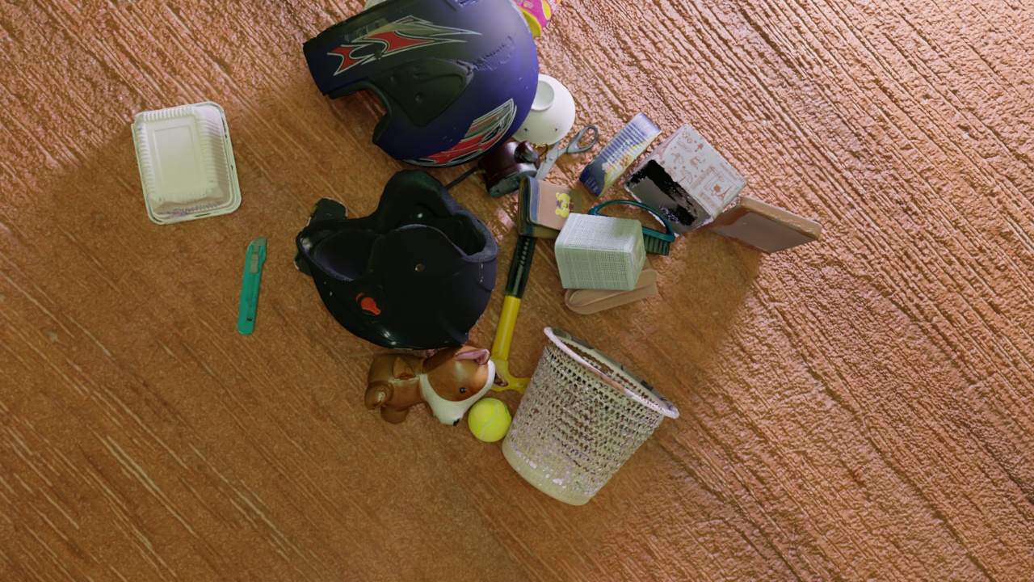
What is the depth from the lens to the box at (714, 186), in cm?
112.1
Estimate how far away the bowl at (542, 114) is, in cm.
114.8
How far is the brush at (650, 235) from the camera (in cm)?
116.1
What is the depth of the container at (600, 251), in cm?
109.9
